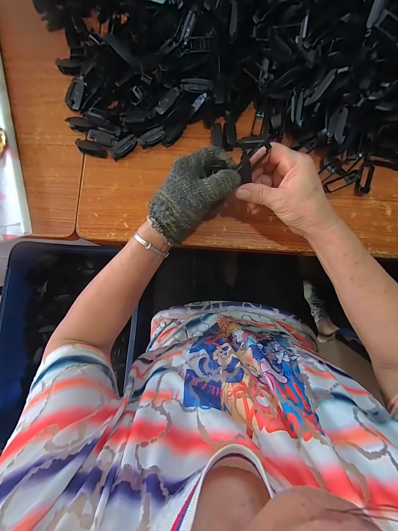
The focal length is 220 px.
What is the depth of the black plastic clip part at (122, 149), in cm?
36.6
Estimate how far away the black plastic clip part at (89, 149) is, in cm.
37.1
